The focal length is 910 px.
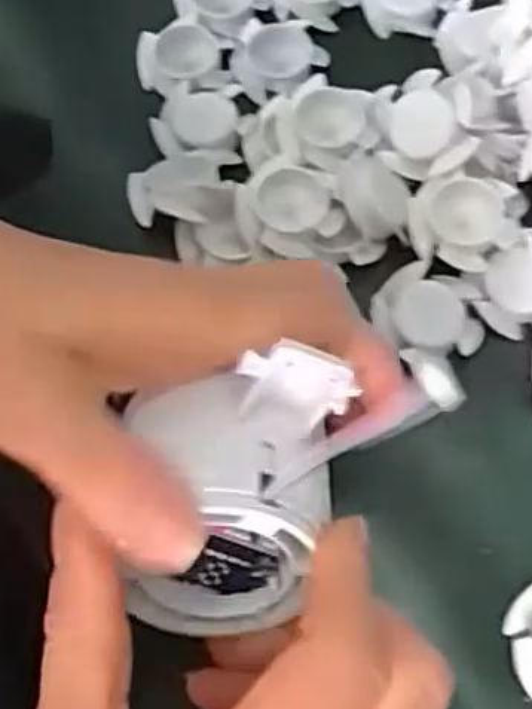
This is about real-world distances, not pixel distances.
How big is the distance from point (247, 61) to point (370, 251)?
4.01 inches

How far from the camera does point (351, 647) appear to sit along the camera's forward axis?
0.663 ft

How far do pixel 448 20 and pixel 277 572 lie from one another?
258mm

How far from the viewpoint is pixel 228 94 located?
14.54 inches

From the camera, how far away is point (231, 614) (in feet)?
0.82

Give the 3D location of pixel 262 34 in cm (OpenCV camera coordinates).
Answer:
(-0.2, -13.8, 38.0)

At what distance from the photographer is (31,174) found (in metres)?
0.30

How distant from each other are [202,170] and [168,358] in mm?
139

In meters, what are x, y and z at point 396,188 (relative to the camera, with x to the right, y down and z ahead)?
(0.051, -0.065, 0.348)

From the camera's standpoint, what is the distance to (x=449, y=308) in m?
0.34

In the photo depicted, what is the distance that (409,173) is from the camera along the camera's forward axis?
349 millimetres

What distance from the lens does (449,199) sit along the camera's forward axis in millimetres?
341

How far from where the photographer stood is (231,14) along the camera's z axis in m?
0.38

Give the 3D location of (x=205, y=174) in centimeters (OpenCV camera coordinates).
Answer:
(-2.3, -7.0, 34.9)

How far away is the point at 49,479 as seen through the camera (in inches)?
8.23
